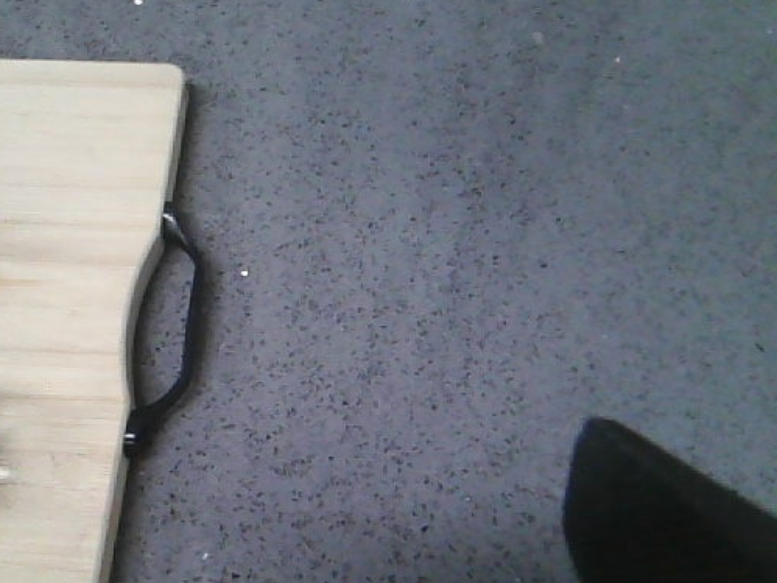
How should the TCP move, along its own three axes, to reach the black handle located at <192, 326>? left 0.035 metres, then down 0.056 metres, then forward 0.182 metres
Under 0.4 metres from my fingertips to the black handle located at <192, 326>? yes
